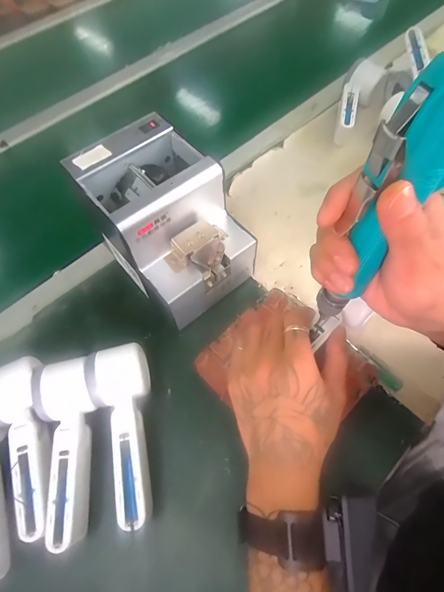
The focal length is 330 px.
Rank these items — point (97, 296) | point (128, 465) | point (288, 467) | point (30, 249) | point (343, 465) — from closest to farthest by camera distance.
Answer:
1. point (288, 467)
2. point (128, 465)
3. point (343, 465)
4. point (97, 296)
5. point (30, 249)

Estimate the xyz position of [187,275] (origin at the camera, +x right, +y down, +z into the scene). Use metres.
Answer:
(-0.036, -0.022, 0.354)

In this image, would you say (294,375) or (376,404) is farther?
(376,404)

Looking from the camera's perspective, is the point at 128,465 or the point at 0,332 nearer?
the point at 128,465

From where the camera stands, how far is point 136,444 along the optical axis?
315mm

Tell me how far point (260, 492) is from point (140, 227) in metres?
0.252

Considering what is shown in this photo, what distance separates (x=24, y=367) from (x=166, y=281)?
170mm

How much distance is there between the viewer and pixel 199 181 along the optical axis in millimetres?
337

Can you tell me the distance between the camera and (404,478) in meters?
0.443

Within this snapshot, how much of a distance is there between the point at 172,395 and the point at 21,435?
5.99 inches

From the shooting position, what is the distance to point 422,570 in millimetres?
350

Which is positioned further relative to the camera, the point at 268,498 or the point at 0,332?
the point at 0,332

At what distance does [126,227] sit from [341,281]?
193mm

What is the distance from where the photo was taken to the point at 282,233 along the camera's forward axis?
18.47 inches

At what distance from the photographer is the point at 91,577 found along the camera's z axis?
0.307 meters

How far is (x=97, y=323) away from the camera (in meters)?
0.410

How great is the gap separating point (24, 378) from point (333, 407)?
0.966ft

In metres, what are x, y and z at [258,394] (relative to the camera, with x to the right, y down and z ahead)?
(0.030, 0.080, 0.274)

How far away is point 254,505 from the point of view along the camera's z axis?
0.265 meters

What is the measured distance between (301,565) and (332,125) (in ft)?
1.928

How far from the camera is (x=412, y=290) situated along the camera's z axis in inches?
8.58

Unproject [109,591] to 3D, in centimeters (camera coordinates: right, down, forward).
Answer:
(-10.2, 26.9, 30.5)

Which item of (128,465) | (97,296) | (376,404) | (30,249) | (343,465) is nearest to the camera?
(128,465)
